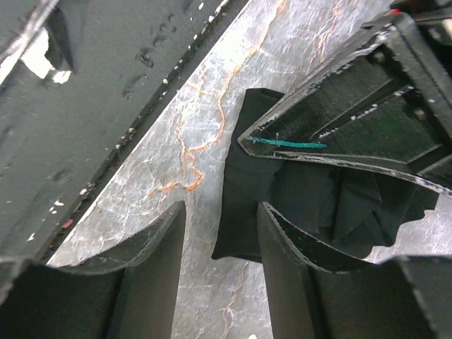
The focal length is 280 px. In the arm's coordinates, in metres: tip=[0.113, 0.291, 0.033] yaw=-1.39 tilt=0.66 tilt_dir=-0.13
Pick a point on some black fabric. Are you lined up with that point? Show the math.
Black fabric: pixel (355, 210)
Spot straight below the gripper: (212, 195)
Offset right in the picture: about 0.091 m
Offset up in the picture: about -0.013 m
Picture right, in the arm's axes = (cos(yaw), sin(yaw)) = (cos(-1.39), sin(-1.39)) = (0.180, -0.984)
Picture up, in the arm's axes = (-sin(yaw), cos(yaw)) = (0.984, 0.180)
Move = offset right * picture right + offset up * picture up = 0.091 * (0.180, -0.984) + (-0.013) * (0.984, 0.180) = (0.004, -0.092) m
New position = tip + move = (0.113, 0.291) + (0.004, -0.092) = (0.117, 0.199) m
Length of the move = sqrt(0.004^2 + (-0.092)^2) = 0.092 m
Lined up (within 0.02 m)? 0.092 >= 0.02, so no
